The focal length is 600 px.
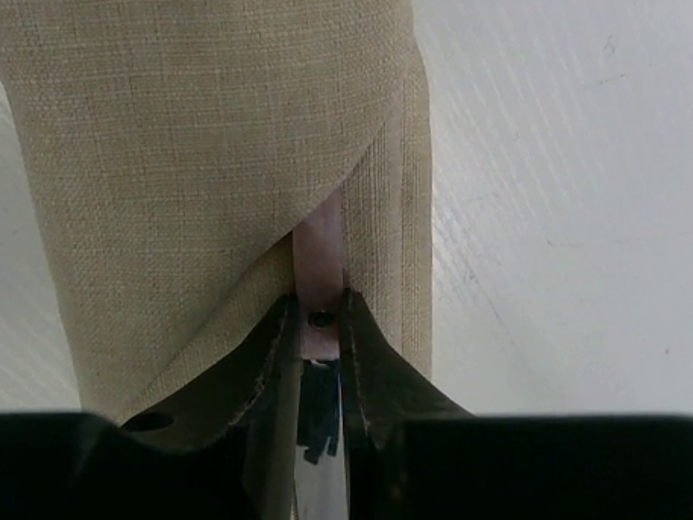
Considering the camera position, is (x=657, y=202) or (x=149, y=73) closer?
(x=149, y=73)

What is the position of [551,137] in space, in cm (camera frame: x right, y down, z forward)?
(5.7, -3.4, 16.5)

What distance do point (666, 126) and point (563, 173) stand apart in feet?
0.111

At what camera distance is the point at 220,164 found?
0.130m

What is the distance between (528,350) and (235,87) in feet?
0.413

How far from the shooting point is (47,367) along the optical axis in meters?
0.163

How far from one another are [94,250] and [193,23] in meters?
0.056

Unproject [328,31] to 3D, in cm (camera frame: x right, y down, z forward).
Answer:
(-0.4, -4.7, 12.2)

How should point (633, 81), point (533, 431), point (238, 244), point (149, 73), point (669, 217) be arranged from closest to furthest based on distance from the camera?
point (533, 431)
point (149, 73)
point (238, 244)
point (633, 81)
point (669, 217)

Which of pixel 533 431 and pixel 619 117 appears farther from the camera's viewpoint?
pixel 619 117

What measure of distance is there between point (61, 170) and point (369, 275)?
0.075 metres

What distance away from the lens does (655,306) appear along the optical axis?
197 millimetres

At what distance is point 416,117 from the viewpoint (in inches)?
5.89

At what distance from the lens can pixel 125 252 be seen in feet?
0.447

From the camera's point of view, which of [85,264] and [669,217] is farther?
[669,217]

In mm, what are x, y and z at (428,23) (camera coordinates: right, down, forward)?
(20, -59, 146)

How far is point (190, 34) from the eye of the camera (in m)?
0.116

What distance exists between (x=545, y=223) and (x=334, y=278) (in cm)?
6.9

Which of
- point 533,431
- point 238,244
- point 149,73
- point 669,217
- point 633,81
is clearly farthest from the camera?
point 669,217

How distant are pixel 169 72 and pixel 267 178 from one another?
0.030m

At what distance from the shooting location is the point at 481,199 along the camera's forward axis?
0.169m

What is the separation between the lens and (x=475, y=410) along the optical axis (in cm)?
19.8

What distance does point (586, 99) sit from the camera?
0.163m
